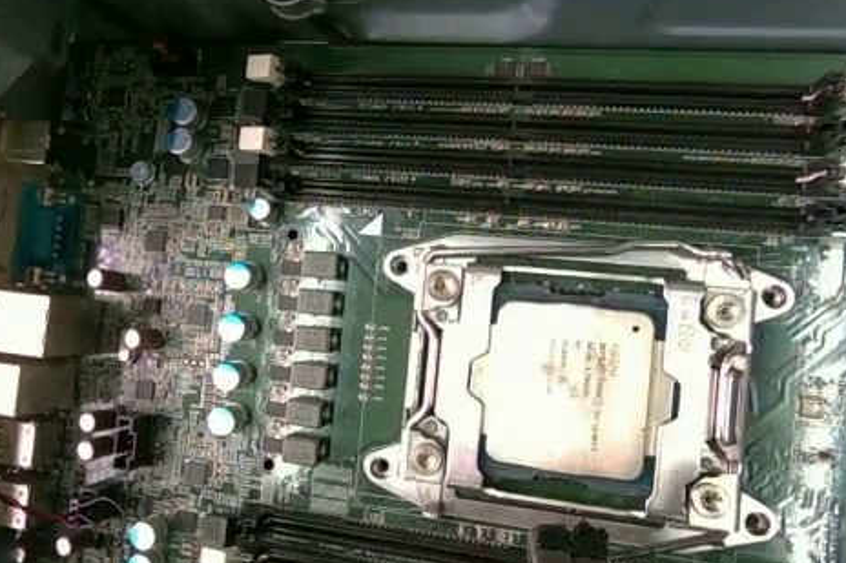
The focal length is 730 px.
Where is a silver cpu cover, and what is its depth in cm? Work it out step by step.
Pixel: (569, 388)
Endpoints: (410, 377), (746, 401)
Size in pixels = sqrt((746 - 410)^2 + (401 - 377)^2) = 337 px
Actual size ≈ 8.2 cm
Depth = focal length * actual size / size in pixels = 730 * 8.2 / 337 = 17.8 cm
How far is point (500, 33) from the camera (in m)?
0.196
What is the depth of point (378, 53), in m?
0.206
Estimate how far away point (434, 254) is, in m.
0.195
